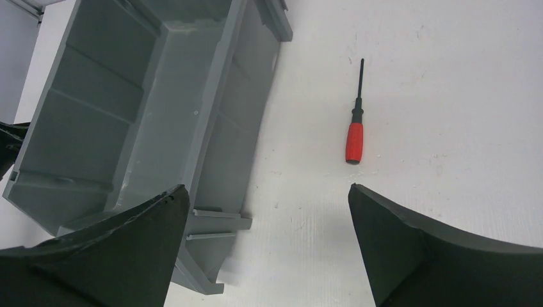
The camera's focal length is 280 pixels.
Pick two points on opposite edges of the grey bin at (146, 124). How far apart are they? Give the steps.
Real span ≈ 30.9 cm
Edge pixels: (50, 74), (253, 151)
Apparent span = √((253 − 50)² + (151 − 74)²) = 217 px
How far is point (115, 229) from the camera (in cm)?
8.6
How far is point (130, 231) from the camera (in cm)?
8.8
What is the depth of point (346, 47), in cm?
43.5
